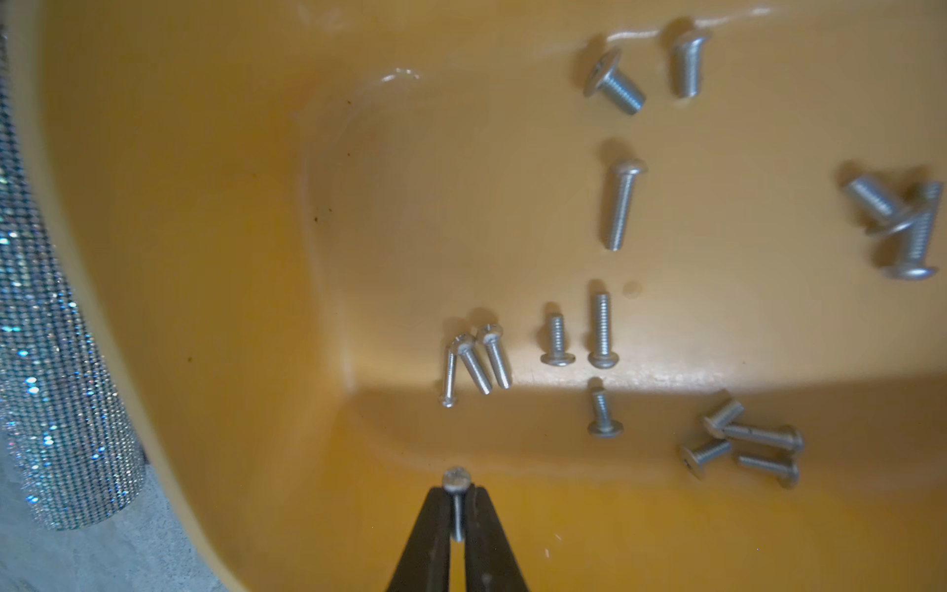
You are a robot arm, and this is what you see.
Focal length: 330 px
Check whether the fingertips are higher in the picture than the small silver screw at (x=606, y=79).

no

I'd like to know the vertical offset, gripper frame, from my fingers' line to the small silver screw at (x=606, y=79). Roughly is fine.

0.10 m up

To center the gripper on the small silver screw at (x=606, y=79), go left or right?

right

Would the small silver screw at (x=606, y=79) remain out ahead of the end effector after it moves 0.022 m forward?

yes

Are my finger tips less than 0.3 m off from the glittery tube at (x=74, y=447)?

yes

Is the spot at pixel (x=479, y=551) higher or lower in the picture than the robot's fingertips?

lower

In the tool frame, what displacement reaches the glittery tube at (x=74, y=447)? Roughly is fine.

0.16 m left, 0.02 m down, 0.04 m forward

